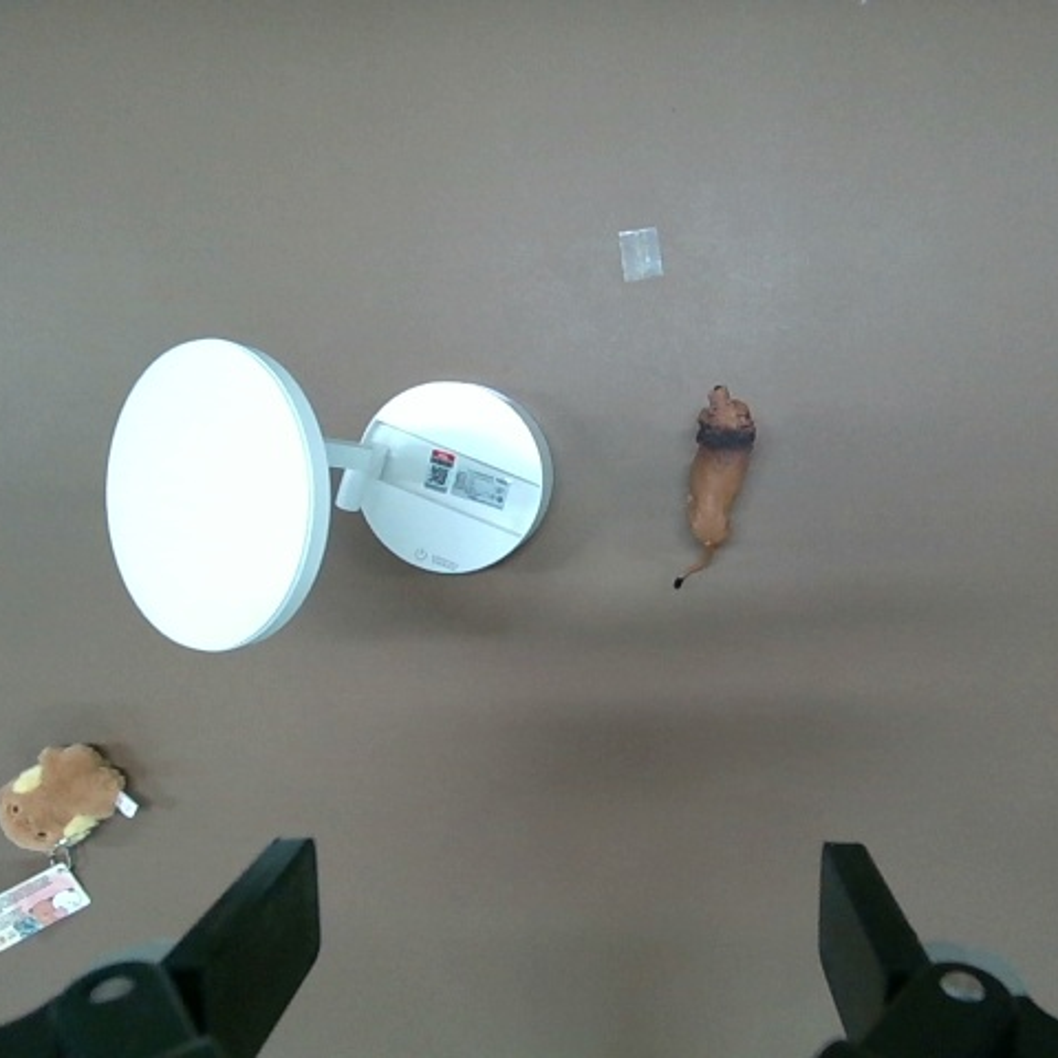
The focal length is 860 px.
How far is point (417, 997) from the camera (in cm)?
60.4
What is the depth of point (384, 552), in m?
0.561
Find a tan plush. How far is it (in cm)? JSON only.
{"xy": [60, 796], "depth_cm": 56.6}
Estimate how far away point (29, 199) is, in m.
0.546
